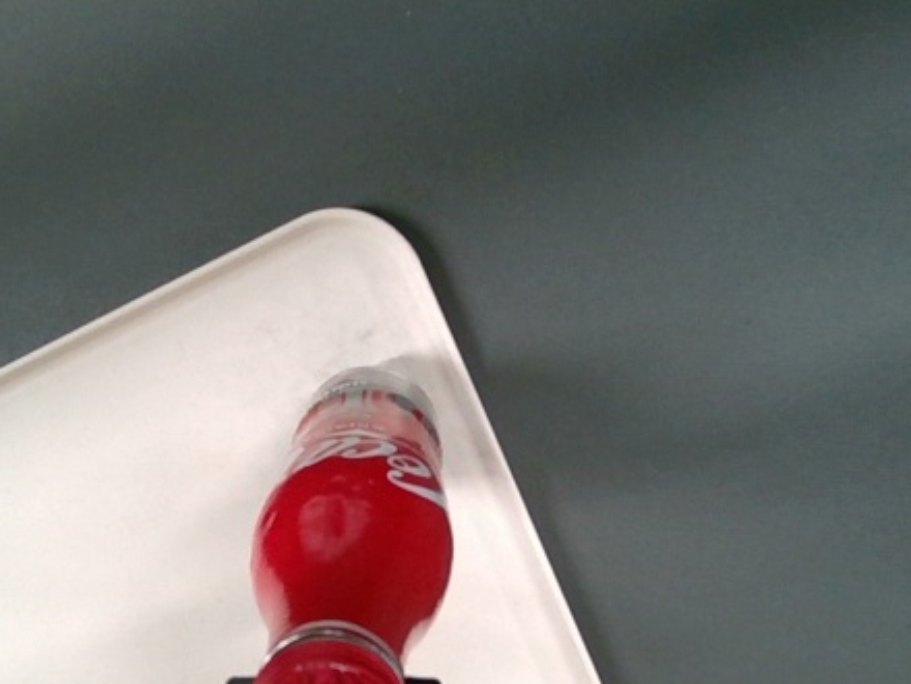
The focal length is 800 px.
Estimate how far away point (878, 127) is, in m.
0.27
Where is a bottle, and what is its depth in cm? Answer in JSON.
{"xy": [353, 531], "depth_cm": 17.8}
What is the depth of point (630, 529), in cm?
31.9
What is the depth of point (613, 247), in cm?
29.5
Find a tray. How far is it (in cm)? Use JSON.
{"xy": [11, 597], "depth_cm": 36.4}
